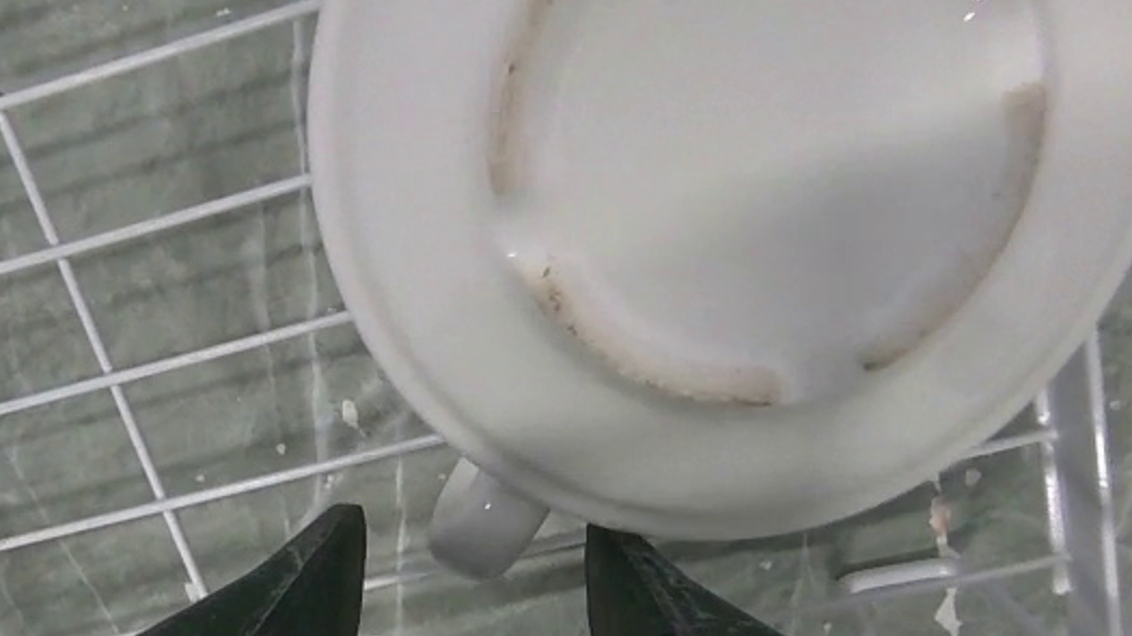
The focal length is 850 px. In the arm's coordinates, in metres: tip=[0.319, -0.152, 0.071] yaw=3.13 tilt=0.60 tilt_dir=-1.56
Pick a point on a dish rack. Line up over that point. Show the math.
Dish rack: pixel (1066, 432)
Spot straight below the gripper: (494, 427)
Offset right in the picture ≈ 0.138 m
Offset up in the picture ≈ 0.000 m
Picture right, in the arm's axes = (cos(yaw), sin(yaw)) = (cos(3.13), sin(3.13)) = (-1.000, 0.012)
Picture up, in the arm's axes = (-sin(yaw), cos(yaw)) = (-0.012, -1.000)
Move = offset right × picture right + offset up × picture up = 0.138 × (-1.000, 0.012) + 0.000 × (-0.012, -1.000) = (-0.138, 0.002) m
New position = tip + move = (0.319, -0.152) + (-0.138, 0.002) = (0.181, -0.150) m
Distance to move = √((-0.138)² + 0.002²) = 0.138 m
Already lined up (within 0.02 m)? 0.138 ≥ 0.02, so no
